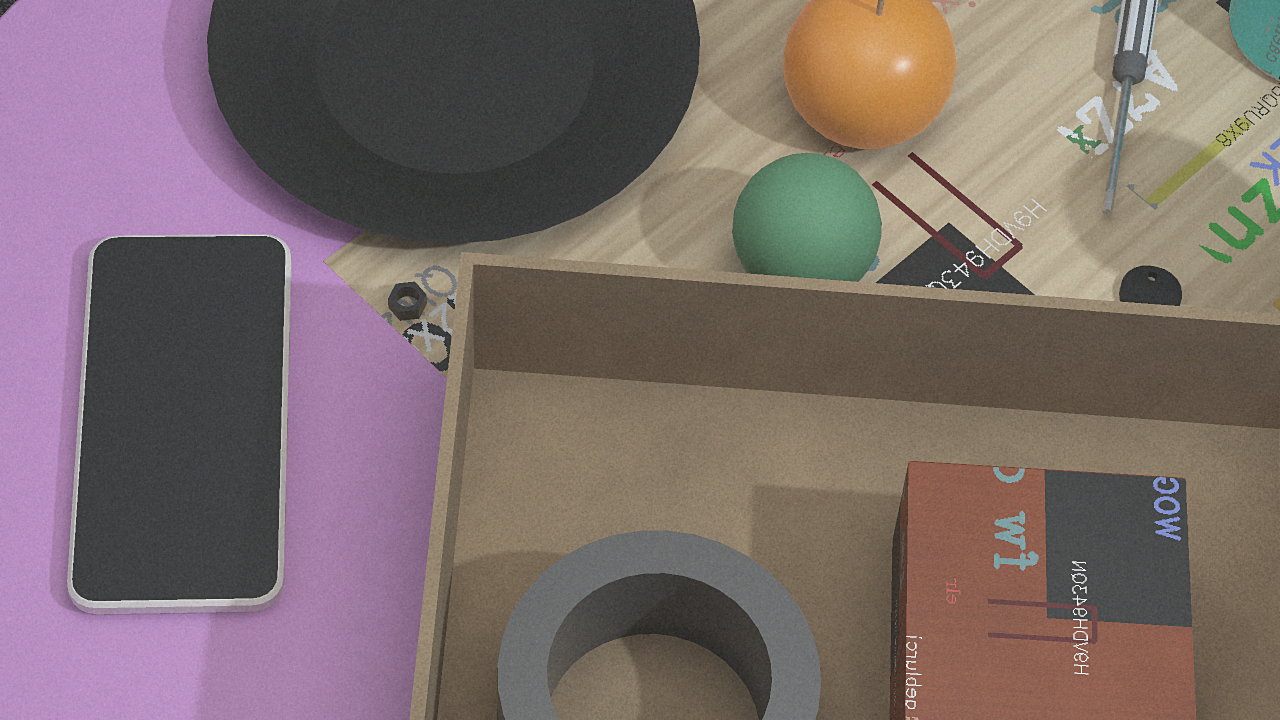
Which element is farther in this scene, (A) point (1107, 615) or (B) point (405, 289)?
(B) point (405, 289)

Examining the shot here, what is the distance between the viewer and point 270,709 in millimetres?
1014

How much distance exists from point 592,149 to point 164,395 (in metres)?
0.195

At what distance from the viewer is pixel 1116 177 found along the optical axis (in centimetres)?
114.0

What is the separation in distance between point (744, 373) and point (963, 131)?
15.5 cm

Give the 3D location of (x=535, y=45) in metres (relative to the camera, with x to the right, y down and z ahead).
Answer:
(-0.042, -0.127, 1.166)

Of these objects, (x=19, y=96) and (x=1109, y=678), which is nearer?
(x=1109, y=678)

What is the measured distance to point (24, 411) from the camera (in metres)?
1.072

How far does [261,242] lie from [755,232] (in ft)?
0.625

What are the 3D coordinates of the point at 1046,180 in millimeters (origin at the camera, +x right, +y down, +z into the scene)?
(162, -71, 1148)

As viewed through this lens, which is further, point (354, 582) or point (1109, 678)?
point (354, 582)

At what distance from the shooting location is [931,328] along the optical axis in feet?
3.424

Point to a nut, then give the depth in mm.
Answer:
(404, 292), 1103 mm

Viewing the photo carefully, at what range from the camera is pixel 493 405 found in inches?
42.48

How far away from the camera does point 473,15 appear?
1172mm

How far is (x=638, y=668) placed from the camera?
3.365 feet

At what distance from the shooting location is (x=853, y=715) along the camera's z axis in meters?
1.020

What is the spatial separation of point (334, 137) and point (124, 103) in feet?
0.285
